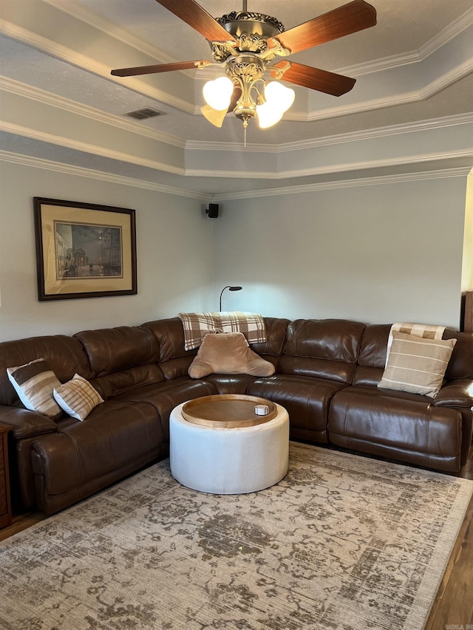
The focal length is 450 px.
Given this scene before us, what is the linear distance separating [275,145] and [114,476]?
125 inches

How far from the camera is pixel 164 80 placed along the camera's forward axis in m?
3.02

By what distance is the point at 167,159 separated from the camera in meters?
4.07

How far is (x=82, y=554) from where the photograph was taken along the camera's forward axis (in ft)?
7.53

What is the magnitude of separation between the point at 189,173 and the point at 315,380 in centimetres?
226

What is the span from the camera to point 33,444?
2.62 metres

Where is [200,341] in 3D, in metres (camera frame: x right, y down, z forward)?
(-0.36, 0.26, 4.49)

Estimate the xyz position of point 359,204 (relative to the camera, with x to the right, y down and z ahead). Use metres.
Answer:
(1.23, -1.11, 4.50)

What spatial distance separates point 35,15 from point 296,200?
313 cm

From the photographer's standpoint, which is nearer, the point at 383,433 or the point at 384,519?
the point at 384,519

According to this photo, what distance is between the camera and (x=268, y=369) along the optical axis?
428 cm

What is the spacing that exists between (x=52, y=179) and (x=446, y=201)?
3419 millimetres

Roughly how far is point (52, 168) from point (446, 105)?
9.88 feet

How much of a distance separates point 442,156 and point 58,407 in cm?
345

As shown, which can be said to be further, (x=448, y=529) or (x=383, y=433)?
(x=383, y=433)

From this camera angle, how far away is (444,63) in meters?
2.68

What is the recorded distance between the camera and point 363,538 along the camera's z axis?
2.44 meters

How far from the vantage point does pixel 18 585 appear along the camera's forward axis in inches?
81.8

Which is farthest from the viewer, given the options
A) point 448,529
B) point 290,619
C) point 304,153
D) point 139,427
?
point 304,153

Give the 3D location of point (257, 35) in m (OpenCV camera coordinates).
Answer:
(0.09, -1.17, 1.89)

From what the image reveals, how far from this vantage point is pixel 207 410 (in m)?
3.20

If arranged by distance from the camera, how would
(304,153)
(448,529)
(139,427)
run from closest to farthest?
(448,529)
(139,427)
(304,153)
